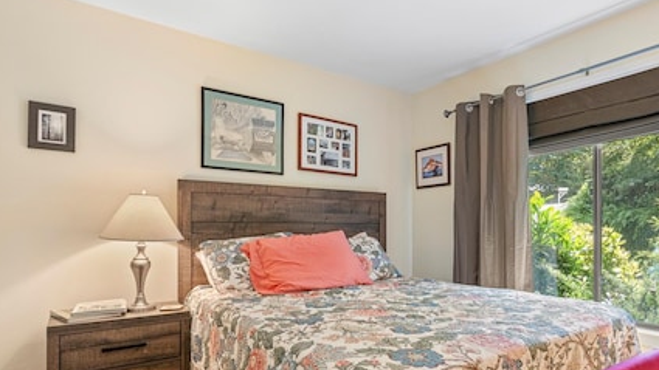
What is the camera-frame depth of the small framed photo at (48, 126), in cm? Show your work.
Opposite edges: (51, 103), (51, 150)
Physical size across the line of sight ≈ 24.6 cm
Apparent size = 150 - 103 = 47 px
Focal length ≈ 420 px
Depth = focal length · physical size / apparent size = 420 · 24.6 / 47 = 219.8 cm
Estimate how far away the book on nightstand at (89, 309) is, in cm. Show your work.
Opposite edges: (50, 316), (128, 307)
Physical size across the line of sight ≈ 37.7 cm
Apparent size = √((128 - 50)² + (316 - 307)²) = 79 px
Depth = focal length · physical size / apparent size = 420 · 37.7 / 79 = 200.4 cm
